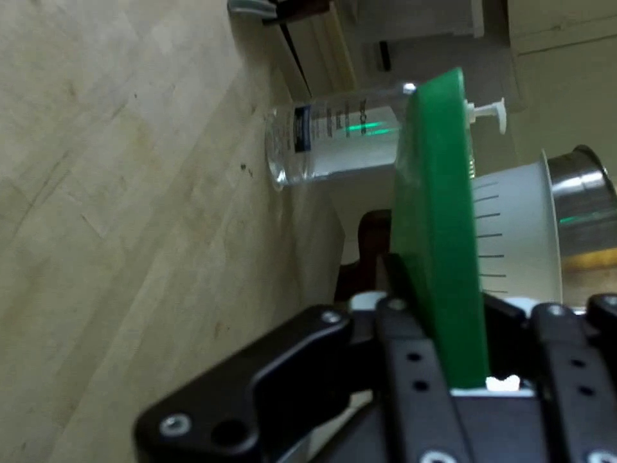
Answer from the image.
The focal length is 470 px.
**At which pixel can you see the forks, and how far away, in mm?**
I can't spot any forks.

**Need the farther of pixel (293, 189) and pixel (303, 126) from the camera.**
Pixel (293, 189), I'd say.

**How far is pixel (226, 265) from where the picture was taken?**
About 446 mm from the camera.

**Depth reading at the pump bottle seen at (339, 137)?**
522 mm, roughly.

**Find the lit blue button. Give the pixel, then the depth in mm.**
This photo doesn't show any lit blue button.

